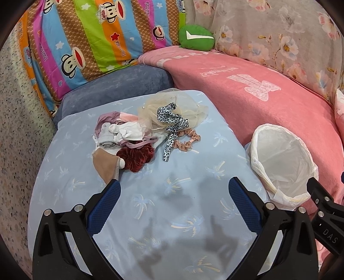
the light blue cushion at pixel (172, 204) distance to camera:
9 inches
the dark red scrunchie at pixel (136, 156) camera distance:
11 inches
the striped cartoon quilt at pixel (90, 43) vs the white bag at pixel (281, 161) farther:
The striped cartoon quilt
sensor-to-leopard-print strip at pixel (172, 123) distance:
12 inches
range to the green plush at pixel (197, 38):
37 inches
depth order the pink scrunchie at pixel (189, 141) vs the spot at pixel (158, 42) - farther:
The spot at pixel (158, 42)
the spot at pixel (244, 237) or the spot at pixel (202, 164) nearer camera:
The spot at pixel (244, 237)
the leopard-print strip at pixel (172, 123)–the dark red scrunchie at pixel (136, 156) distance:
4 inches
